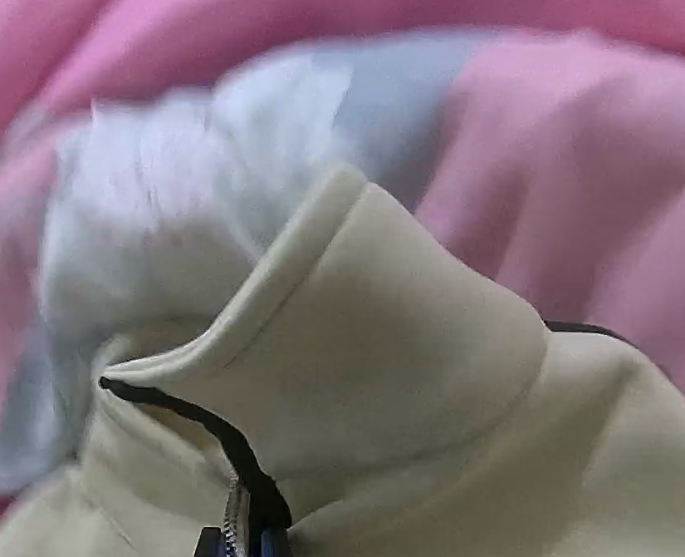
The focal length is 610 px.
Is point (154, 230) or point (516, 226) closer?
point (516, 226)

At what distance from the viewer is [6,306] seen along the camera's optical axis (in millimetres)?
199

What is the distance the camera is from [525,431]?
11.7 centimetres

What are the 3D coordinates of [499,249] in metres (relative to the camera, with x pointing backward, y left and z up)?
(-0.140, -0.036, 0.007)

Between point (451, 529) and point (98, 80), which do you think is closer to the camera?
point (451, 529)

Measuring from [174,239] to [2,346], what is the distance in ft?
0.303

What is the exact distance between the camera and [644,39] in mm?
203

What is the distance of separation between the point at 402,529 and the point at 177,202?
10.4 centimetres

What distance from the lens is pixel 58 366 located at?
195 millimetres

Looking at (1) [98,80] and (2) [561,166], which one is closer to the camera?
(2) [561,166]

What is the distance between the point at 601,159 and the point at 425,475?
0.077m

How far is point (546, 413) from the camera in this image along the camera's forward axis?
0.117 m

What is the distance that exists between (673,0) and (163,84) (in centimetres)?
19.4

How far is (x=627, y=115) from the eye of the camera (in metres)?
0.120

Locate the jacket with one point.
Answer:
(417, 357)

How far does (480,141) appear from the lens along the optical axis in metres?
0.136

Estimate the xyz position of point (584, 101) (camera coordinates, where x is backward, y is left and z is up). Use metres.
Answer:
(-0.123, -0.052, 0.039)

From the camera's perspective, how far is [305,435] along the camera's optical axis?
0.125 meters
